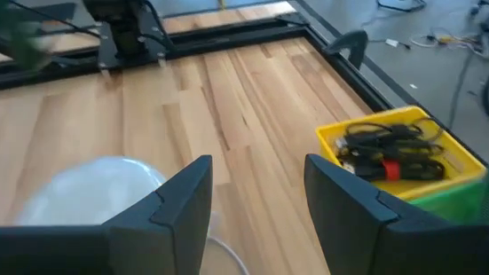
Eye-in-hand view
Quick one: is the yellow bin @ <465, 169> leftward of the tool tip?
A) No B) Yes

A)

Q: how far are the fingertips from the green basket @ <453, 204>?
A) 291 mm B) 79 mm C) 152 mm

A)

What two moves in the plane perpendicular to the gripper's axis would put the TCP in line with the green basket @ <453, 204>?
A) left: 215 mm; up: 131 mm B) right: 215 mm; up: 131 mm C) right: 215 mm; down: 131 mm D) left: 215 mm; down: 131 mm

C)

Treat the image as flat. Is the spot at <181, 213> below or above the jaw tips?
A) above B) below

B)

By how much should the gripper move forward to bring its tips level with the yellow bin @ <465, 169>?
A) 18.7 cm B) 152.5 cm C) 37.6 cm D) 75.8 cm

A)

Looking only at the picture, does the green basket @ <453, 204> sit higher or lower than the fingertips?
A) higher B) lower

B)

